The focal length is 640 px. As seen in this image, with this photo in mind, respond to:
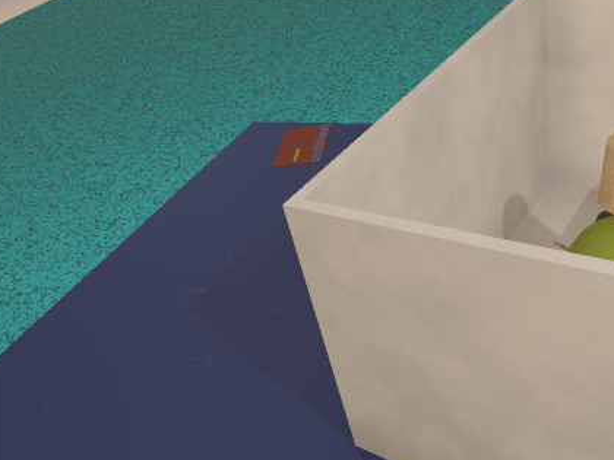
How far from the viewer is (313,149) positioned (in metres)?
0.698

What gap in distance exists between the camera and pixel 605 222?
35.8cm

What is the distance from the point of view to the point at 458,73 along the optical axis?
372 mm

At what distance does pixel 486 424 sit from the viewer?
284mm

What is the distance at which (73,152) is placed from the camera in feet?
8.478

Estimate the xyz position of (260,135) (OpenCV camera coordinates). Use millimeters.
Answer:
(-53, -110, 762)

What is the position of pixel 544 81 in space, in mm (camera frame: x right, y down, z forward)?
(179, -112, 484)

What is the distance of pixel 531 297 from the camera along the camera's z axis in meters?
0.224

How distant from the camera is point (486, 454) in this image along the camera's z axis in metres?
0.298

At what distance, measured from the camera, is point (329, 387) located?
415mm

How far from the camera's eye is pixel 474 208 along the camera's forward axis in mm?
426
